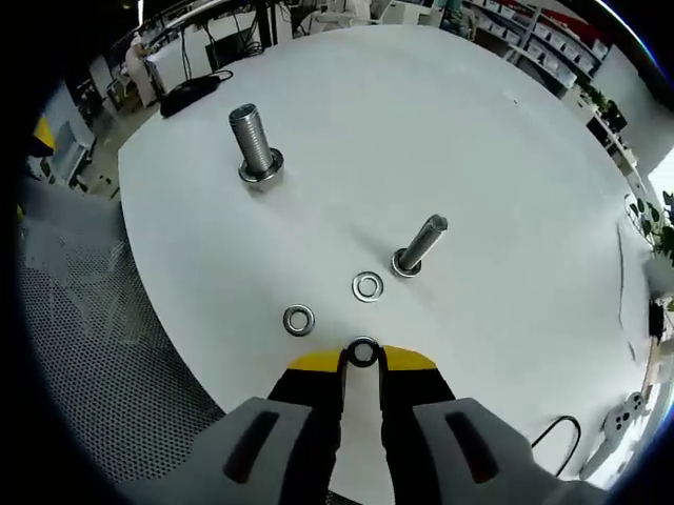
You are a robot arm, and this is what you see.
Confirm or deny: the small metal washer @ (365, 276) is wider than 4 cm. no
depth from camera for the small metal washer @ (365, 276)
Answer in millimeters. 140 mm
